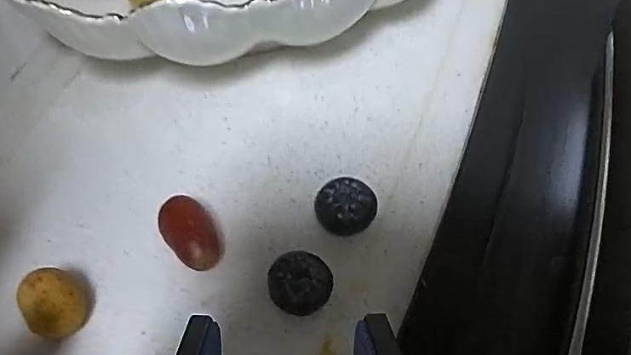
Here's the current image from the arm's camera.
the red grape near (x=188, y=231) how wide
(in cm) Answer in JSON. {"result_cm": 2.0}
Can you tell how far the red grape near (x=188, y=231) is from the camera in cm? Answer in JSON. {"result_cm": 18.4}
